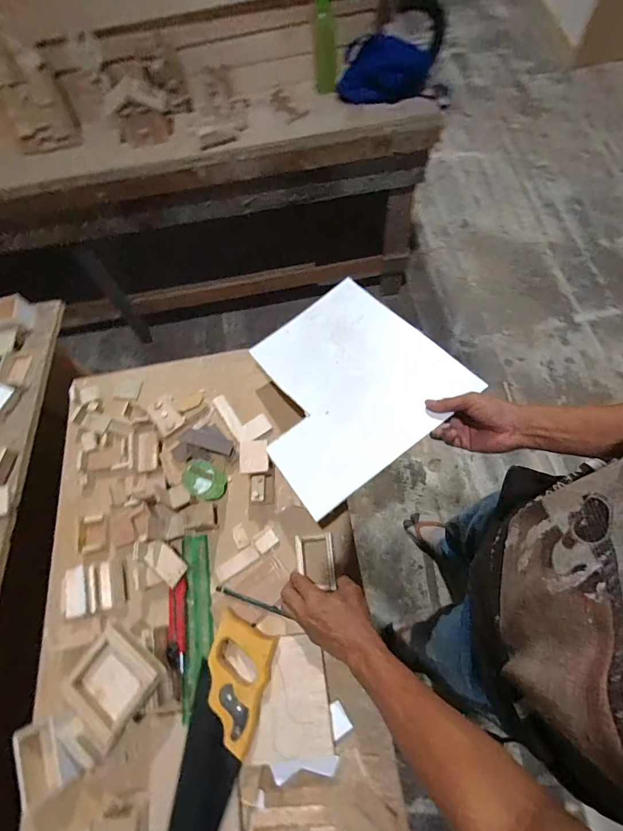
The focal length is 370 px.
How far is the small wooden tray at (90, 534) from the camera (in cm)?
63.9
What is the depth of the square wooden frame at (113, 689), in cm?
48.7
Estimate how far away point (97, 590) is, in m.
0.587
